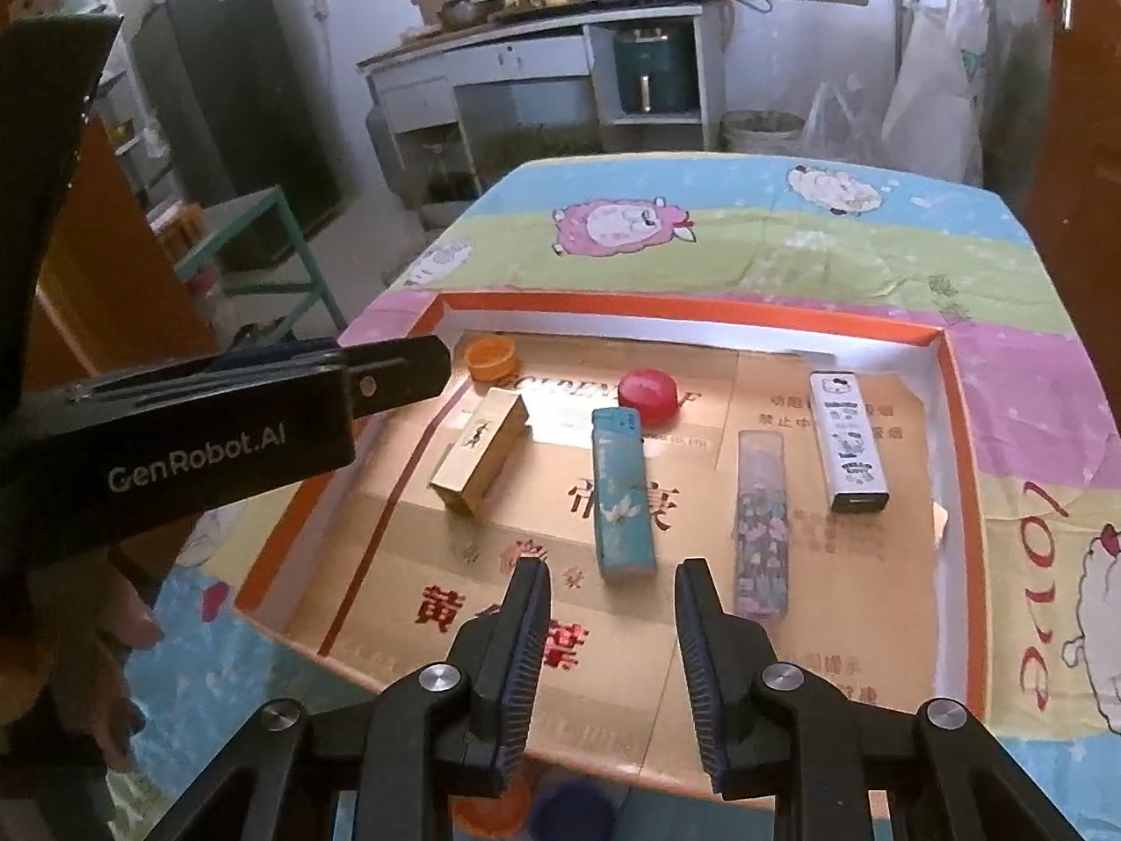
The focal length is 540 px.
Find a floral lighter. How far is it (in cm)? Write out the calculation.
Position in the image: (759, 525)
Edge pixels: (733, 528), (789, 528)
Size in pixels = 789 − 733 = 56 px
Actual size ≈ 2.1 cm
Depth = focal length × actual size / size in pixels = 540 × 2.1 / 56 = 20.2 cm
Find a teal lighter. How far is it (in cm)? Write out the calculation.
Position in the image: (623, 499)
Edge pixels: (593, 496), (647, 490)
Size in pixels = √((647 − 593)² + (496 − 490)²) = 54 px
Actual size ≈ 2.3 cm
Depth = focal length × actual size / size in pixels = 540 × 2.3 / 54 = 23.0 cm
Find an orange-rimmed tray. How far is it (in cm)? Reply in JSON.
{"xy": [961, 394], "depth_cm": 21.3}
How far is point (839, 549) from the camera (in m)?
0.21
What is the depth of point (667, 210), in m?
0.43
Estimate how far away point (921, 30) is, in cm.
97.0
